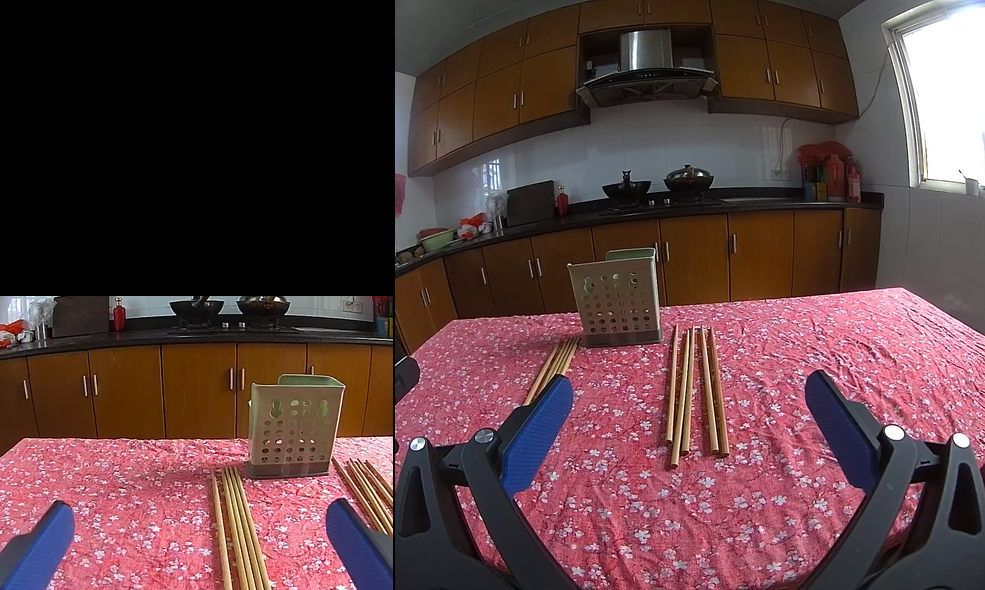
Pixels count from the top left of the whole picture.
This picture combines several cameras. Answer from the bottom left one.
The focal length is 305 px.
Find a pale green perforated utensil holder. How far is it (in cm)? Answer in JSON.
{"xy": [294, 427], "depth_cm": 41.0}
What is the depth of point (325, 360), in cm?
151.8
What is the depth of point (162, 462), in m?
0.491
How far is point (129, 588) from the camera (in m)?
0.246
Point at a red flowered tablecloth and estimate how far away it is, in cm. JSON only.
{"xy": [113, 541], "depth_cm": 30.8}
